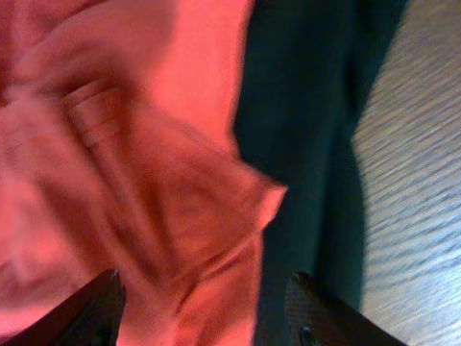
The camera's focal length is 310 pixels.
How much must you move, and which ways, to put your fingers on the black garment @ [318, 39]?
Right 4.8cm, up 6.7cm and forward 7.0cm.
